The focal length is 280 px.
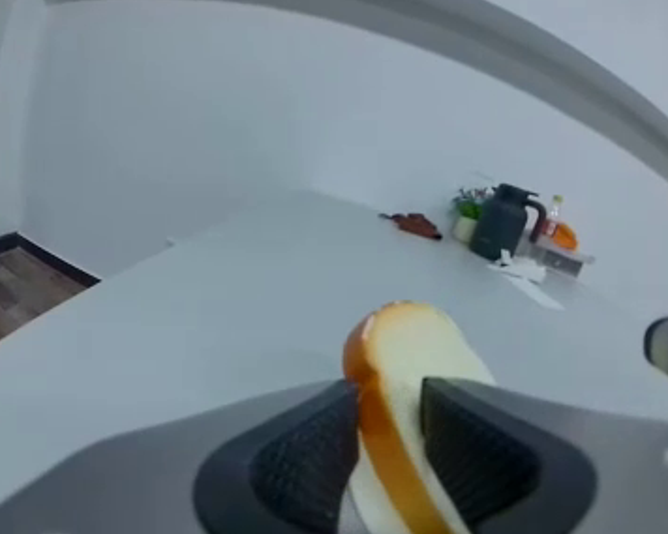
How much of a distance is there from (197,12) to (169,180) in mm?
596

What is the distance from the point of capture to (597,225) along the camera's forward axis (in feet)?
2.63

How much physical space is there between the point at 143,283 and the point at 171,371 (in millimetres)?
101

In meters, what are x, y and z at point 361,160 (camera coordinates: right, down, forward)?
(0.080, -0.333, 0.838)

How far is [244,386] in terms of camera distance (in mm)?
170

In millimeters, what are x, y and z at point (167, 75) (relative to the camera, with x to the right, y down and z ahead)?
(-599, -639, 803)

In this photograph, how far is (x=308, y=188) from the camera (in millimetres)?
889

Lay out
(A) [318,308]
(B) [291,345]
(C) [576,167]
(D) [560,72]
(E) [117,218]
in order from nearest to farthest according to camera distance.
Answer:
(B) [291,345], (A) [318,308], (D) [560,72], (C) [576,167], (E) [117,218]

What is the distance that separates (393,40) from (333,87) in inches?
9.44

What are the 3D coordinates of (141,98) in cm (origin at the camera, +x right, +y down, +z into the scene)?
(-71.4, -58.1, 83.9)

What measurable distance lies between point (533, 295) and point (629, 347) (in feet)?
0.69

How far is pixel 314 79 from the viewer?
0.76m

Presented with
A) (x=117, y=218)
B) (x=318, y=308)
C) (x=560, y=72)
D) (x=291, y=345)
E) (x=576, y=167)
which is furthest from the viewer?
(x=117, y=218)

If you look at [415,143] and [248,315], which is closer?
[248,315]

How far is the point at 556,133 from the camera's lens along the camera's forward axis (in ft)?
2.34

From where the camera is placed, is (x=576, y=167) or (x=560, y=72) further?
(x=576, y=167)

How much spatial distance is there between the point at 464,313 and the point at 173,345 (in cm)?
31.9

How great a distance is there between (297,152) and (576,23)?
980 millimetres

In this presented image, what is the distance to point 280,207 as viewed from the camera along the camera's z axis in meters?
0.59

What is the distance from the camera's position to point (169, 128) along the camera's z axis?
0.87m

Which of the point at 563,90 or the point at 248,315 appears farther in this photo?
the point at 563,90

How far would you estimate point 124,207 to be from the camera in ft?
3.27

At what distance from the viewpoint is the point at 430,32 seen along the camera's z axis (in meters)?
0.67
